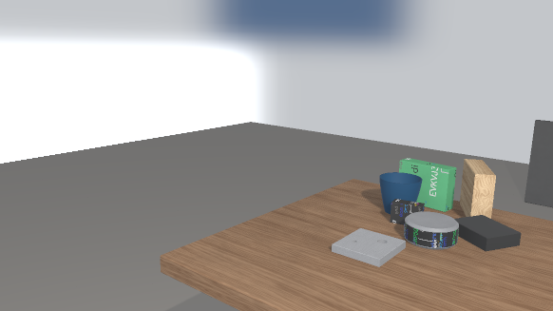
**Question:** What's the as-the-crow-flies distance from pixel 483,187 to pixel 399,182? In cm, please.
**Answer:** 16.2 centimetres.

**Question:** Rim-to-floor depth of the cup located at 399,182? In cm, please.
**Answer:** 6.5 centimetres.

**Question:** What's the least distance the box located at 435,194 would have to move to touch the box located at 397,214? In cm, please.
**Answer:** 8.6 centimetres.

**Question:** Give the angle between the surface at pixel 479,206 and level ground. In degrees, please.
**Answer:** 90 degrees.

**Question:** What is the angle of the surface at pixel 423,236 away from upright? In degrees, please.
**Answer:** 0 degrees.

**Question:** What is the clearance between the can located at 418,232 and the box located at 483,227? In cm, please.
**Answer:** 1.1 centimetres.

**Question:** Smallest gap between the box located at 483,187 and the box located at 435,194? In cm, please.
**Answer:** 1.8 centimetres.

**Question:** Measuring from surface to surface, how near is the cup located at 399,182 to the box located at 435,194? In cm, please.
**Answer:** 2.2 centimetres.

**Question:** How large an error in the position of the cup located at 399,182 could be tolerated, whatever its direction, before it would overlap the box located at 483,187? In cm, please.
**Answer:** 8.4 centimetres.

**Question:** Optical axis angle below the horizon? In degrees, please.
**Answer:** 13 degrees.

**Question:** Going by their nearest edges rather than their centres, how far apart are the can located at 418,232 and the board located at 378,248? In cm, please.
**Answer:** 1.6 centimetres.

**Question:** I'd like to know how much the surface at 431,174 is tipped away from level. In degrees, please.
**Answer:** 90 degrees.

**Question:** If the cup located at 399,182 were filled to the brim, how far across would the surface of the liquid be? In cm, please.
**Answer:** 7.6 centimetres.

